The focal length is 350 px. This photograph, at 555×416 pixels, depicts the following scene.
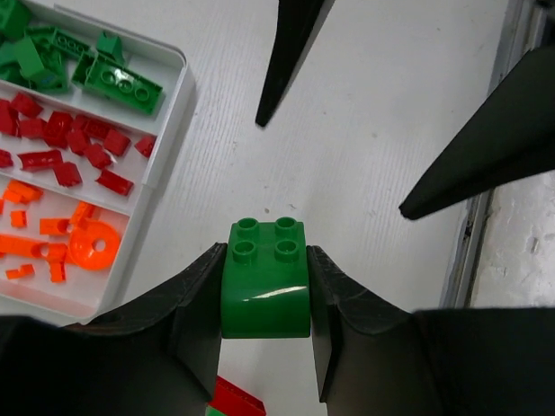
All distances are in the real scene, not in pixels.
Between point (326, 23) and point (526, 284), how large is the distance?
0.365 m

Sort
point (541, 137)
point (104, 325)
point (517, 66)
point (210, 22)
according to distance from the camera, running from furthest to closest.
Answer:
point (210, 22)
point (517, 66)
point (541, 137)
point (104, 325)

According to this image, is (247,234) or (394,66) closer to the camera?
(247,234)

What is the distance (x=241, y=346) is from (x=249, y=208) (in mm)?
141

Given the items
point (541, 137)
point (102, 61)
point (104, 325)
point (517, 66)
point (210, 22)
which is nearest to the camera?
point (104, 325)

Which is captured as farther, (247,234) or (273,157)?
(273,157)

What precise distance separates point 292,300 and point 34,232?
1.081 ft

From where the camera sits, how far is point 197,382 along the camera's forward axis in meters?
0.092

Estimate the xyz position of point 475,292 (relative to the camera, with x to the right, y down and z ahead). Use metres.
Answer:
(0.217, 0.093, 0.380)

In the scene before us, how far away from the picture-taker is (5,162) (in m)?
0.337

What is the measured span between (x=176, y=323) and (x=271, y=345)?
0.306 m

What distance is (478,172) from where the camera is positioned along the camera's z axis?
114 millimetres

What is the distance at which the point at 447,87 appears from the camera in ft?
1.305

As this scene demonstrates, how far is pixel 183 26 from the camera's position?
0.379 m

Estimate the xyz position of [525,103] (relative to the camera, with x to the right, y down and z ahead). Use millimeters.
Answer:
(75, -32, 105)

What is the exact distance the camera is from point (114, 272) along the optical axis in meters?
0.327

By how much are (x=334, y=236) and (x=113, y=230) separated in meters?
0.221

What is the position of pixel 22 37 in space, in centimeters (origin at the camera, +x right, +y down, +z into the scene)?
(-24.8, -16.6, 34.4)

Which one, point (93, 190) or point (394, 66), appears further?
point (394, 66)

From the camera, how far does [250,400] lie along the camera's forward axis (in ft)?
1.102

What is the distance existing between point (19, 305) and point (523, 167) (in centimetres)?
41.9

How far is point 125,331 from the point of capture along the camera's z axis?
6.1 centimetres

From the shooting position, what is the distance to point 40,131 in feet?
1.102
